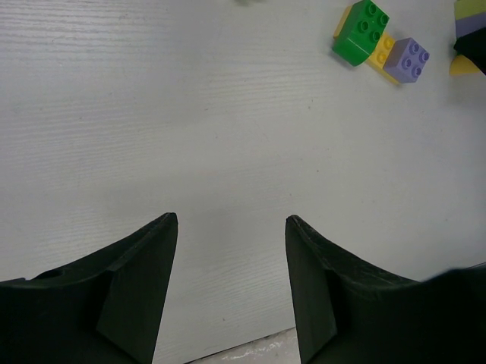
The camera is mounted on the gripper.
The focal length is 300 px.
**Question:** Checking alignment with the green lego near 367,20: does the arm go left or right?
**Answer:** Right

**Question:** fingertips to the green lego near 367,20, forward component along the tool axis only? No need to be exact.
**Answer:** 20cm

